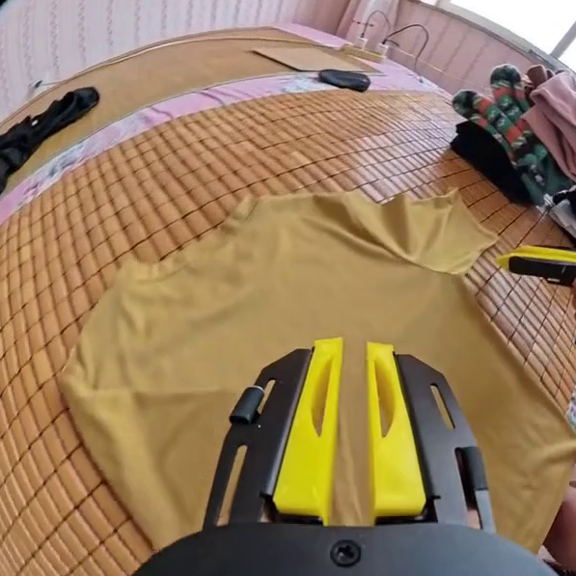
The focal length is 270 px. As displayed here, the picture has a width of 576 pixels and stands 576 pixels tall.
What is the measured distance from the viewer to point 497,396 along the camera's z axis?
0.249 meters

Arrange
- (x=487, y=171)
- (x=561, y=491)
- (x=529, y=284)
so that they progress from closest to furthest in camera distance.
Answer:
(x=561, y=491) → (x=529, y=284) → (x=487, y=171)

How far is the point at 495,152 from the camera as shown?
1.561ft

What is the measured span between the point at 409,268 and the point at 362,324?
0.374 feet

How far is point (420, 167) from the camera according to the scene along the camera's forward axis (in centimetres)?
48.8

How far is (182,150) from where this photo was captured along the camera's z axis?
434mm

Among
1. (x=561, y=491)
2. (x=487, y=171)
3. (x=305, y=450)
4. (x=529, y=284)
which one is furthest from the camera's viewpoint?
(x=487, y=171)

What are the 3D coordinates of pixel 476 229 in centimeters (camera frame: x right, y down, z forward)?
(32.9, -12.1, 41.1)

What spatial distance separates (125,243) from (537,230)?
79.8 cm

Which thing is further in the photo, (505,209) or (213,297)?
(505,209)

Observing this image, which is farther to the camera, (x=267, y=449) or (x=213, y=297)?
(x=213, y=297)

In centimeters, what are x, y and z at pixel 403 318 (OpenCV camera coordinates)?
(13.5, 3.4, 29.8)

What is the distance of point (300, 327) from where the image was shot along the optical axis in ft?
0.943

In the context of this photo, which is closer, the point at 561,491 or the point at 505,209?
the point at 561,491

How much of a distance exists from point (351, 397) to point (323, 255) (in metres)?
0.176

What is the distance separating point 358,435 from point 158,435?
7.58 inches

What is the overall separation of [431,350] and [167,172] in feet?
1.500

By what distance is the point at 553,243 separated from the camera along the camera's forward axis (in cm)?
44.7

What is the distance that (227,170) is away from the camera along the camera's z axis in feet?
1.337

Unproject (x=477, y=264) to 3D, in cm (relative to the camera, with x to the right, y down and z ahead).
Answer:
(29.3, -4.8, 36.2)

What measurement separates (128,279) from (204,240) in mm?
100

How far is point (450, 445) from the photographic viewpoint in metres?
0.058

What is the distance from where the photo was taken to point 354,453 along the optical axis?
21.9 cm
